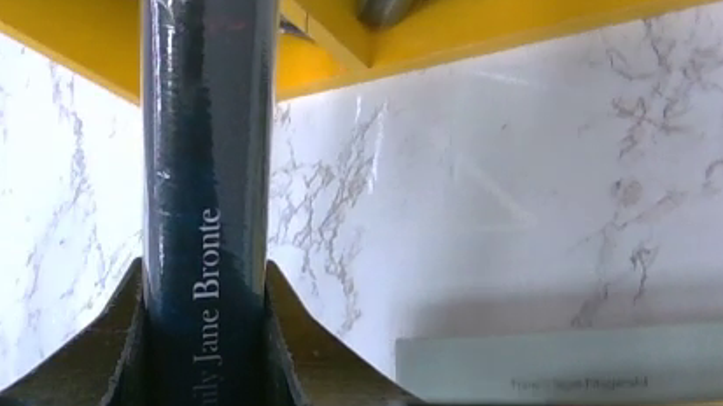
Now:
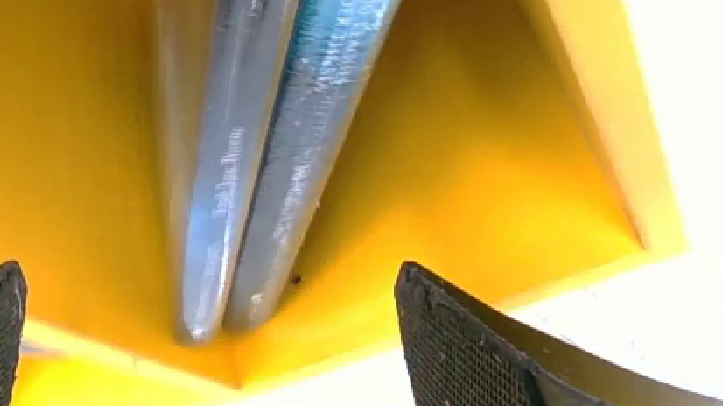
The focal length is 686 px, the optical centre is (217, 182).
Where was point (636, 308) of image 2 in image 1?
[677, 33]
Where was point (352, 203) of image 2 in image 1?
out of view
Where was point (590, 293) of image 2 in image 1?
[648, 20]
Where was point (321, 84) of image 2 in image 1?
out of view
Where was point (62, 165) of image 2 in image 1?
out of view
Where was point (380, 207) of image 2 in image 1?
out of view
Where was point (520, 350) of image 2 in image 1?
on the gripper
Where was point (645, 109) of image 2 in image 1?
out of view
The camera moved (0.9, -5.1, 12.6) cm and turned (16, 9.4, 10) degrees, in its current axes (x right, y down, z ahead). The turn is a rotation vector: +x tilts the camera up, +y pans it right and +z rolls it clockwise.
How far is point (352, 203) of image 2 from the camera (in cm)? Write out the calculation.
Same point in image 1: out of view, so can't triangulate
Depth by eye: about 30.5 cm
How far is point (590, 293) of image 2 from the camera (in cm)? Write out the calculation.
Same point in image 1: (648, 20)
Lens distortion: small
Corrected for the turn = (648, 20) rotated by (-16, -9.4, -10) degrees = (478, 164)
Shift in y = 164 - 293 = -129 px
Pixels from centre = 164 - 182 = -18 px
Depth = (focal length * move down - pixels from centre * move ahead) / shift = (686 * (-5.1) - (-18) * 12.6) / (-129) = (-3498.6 - (-226.8)) / (-129) = -3271.8 / (-129) = 25.4 cm
